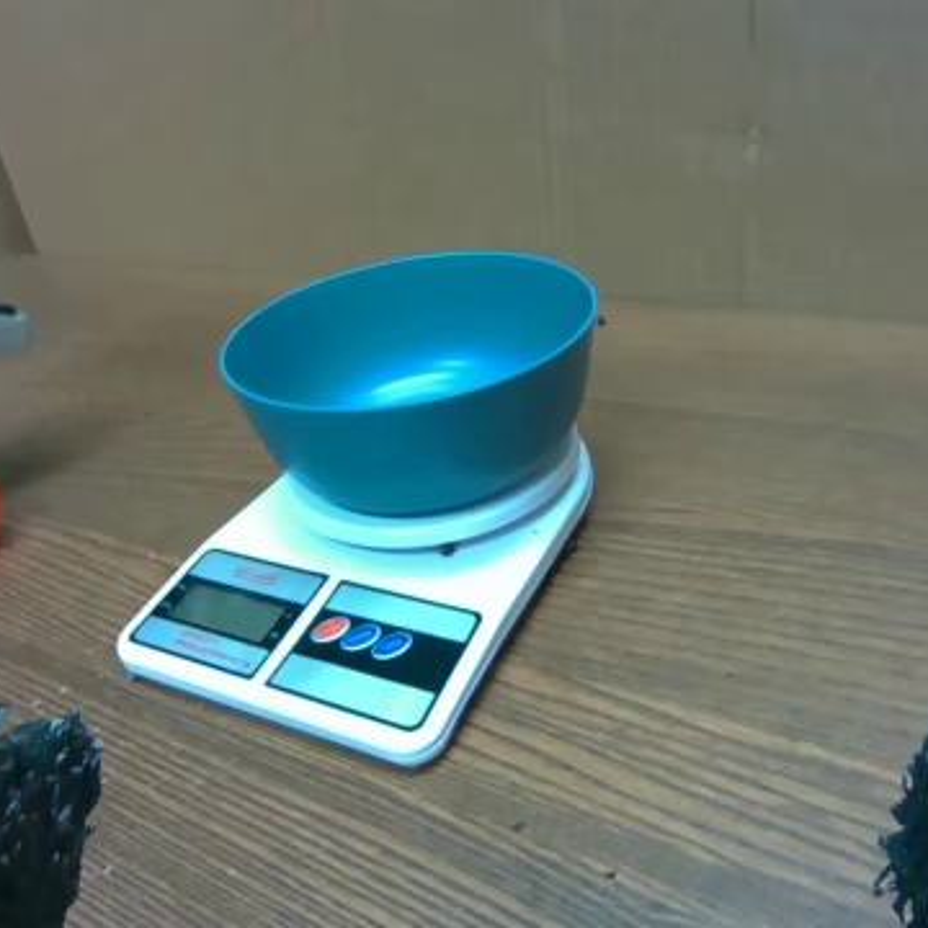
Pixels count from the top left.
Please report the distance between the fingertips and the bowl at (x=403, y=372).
Approx. 372 mm.
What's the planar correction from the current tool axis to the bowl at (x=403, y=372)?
Left: 60 mm and down: 74 mm.
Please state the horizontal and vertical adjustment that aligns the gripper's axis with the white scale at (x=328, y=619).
Left: 74 mm and down: 127 mm.
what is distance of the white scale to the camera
Approx. 336 mm.
